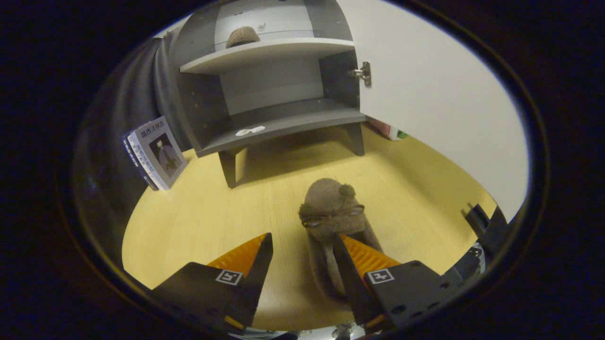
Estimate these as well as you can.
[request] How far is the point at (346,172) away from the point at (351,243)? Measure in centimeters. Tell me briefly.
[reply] approx 23.4 centimeters
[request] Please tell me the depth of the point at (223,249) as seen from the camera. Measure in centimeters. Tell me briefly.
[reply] Somewhere near 20.5 centimeters.
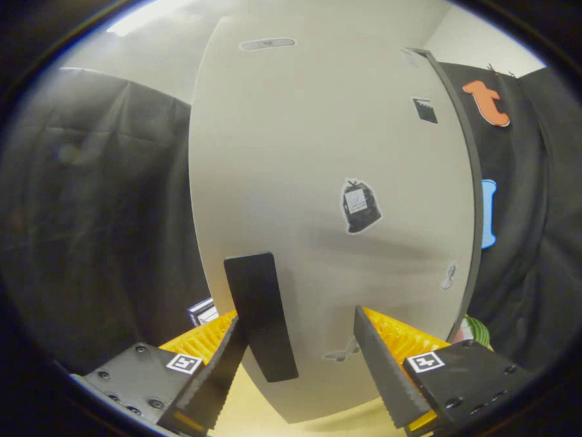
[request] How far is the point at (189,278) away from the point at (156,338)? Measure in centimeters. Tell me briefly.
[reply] approx 32.3 centimeters
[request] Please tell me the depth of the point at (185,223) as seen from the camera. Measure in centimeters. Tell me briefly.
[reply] Somewhere near 75.6 centimeters.
